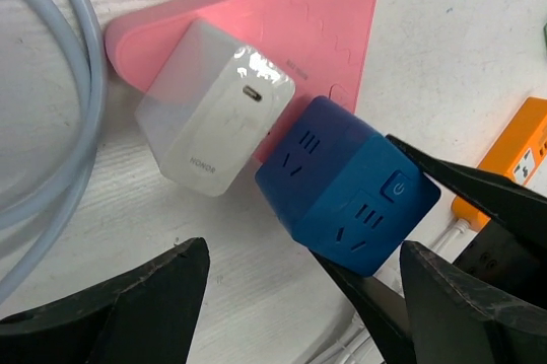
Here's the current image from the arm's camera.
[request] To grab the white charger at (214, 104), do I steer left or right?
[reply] left
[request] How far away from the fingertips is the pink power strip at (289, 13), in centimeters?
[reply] 11.6 cm
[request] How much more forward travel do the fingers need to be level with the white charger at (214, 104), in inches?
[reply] 1.5 in
